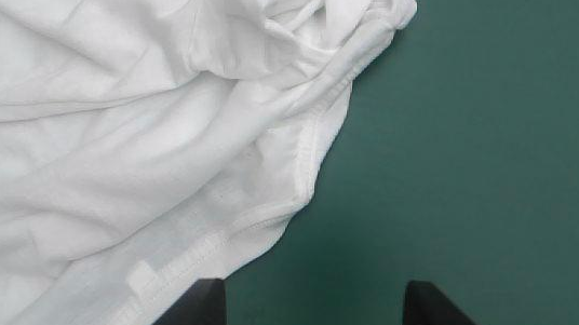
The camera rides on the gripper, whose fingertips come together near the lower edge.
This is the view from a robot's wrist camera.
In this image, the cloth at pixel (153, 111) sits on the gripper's left.
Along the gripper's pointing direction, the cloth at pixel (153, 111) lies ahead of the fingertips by 19.5cm.
